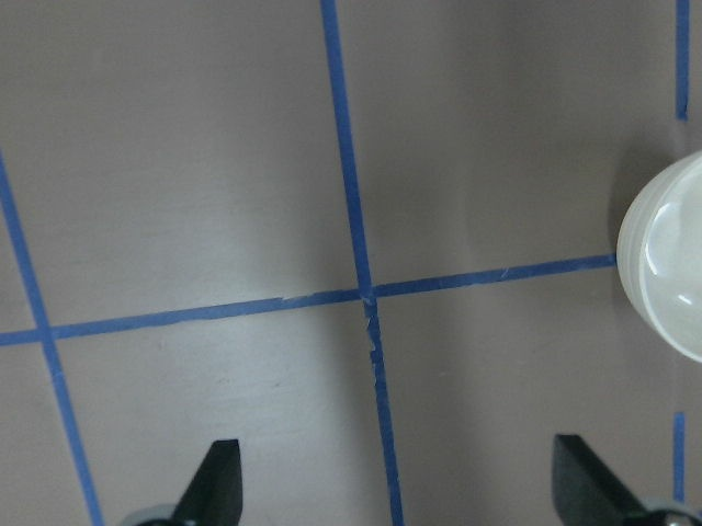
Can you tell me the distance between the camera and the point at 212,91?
34.6cm

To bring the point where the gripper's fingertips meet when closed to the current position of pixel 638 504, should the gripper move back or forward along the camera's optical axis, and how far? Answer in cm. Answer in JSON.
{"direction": "back", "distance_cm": 4.9}

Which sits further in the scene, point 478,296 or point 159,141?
point 478,296

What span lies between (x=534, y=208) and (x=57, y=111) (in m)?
0.340

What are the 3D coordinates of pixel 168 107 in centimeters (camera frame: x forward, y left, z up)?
(34.6, 12.6, 10.7)

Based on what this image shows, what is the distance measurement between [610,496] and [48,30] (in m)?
0.394

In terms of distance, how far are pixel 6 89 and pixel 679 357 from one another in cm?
53.2

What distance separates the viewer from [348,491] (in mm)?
414

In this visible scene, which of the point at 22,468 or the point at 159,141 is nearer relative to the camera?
the point at 159,141

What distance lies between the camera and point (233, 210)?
0.363 metres

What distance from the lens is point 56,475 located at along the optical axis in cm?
39.8

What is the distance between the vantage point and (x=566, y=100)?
0.360m

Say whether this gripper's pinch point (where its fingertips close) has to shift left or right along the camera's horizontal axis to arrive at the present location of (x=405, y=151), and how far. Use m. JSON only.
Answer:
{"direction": "right", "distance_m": 0.024}

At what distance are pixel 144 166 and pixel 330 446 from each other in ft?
0.833

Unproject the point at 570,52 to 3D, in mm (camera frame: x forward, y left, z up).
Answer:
(353, -151, 148)

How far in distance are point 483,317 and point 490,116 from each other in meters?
0.148

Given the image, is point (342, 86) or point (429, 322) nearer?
point (342, 86)

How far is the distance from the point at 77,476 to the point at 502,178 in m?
0.399

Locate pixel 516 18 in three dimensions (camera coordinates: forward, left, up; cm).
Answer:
(34.7, -11.1, 16.9)

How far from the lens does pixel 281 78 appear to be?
346mm

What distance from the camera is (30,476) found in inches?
15.62

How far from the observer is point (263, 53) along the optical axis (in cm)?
34.3

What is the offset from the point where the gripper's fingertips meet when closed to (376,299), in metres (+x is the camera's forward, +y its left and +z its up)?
(0.222, -0.005, 0.031)

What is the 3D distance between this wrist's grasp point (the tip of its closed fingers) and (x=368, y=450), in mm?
264

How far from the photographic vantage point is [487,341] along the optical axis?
0.394m
